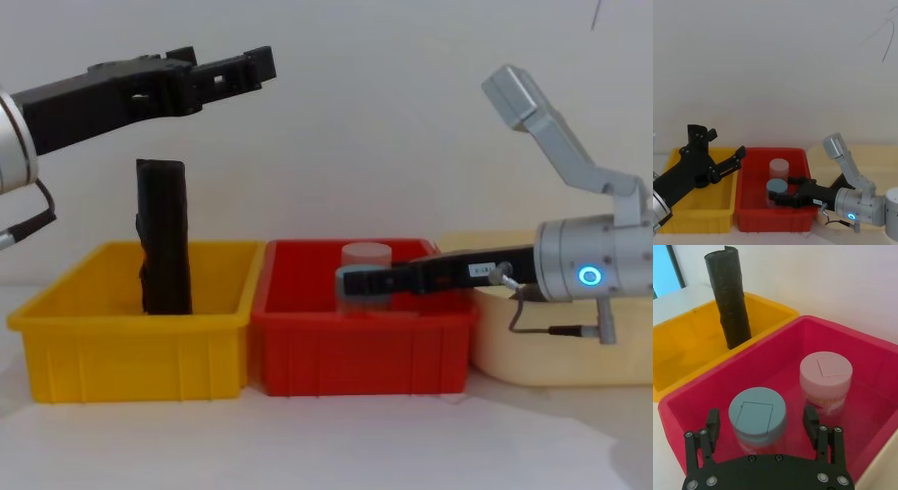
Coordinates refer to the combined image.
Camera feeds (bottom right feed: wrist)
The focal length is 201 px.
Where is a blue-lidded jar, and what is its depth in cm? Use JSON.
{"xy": [757, 414], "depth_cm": 16.7}
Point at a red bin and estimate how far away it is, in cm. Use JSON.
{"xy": [874, 368], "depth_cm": 24.5}
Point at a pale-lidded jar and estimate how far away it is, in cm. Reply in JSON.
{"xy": [826, 372], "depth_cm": 19.3}
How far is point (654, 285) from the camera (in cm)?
120.0
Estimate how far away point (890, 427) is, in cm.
15.2
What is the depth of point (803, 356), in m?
0.322
